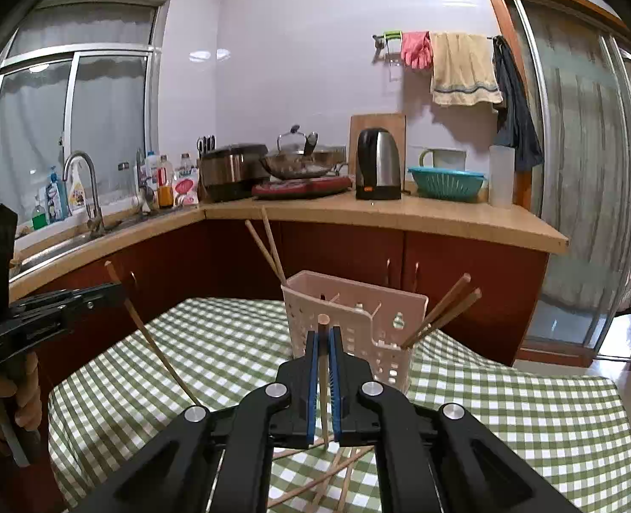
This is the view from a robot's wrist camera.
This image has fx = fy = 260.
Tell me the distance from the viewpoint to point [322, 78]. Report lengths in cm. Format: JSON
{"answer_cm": 108.5}

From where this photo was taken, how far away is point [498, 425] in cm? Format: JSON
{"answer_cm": 22.7}

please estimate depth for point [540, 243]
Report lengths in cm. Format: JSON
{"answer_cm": 41.2}

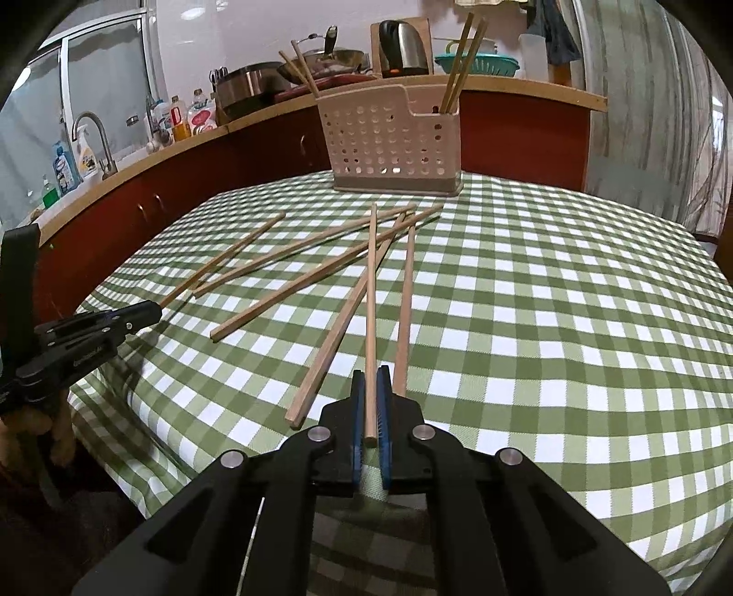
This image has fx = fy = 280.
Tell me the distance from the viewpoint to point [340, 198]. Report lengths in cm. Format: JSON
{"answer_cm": 36.4}

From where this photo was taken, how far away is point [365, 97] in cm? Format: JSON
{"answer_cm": 26.6}

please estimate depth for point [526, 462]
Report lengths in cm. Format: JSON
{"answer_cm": 6.2}

